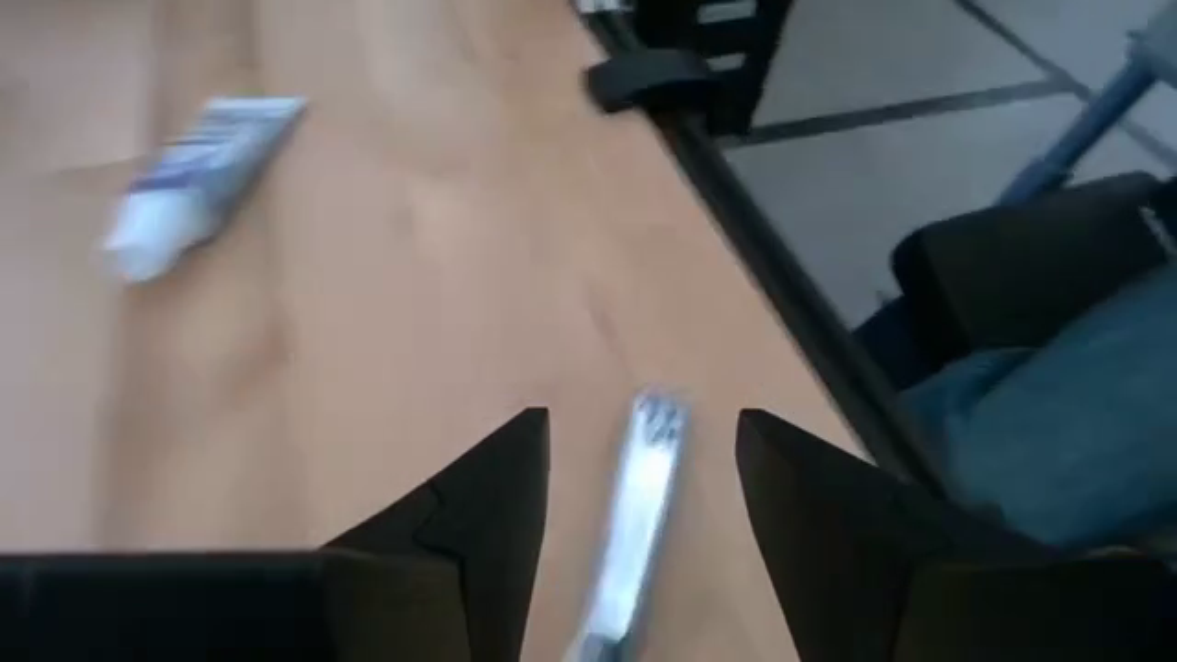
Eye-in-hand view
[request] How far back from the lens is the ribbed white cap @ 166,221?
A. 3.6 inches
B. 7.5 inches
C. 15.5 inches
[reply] B. 7.5 inches
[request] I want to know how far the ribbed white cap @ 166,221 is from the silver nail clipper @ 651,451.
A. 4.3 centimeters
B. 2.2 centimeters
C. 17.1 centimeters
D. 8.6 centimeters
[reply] C. 17.1 centimeters
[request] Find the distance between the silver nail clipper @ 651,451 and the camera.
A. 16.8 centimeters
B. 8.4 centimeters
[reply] A. 16.8 centimeters
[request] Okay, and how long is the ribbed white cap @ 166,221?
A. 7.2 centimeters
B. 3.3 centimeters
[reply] B. 3.3 centimeters
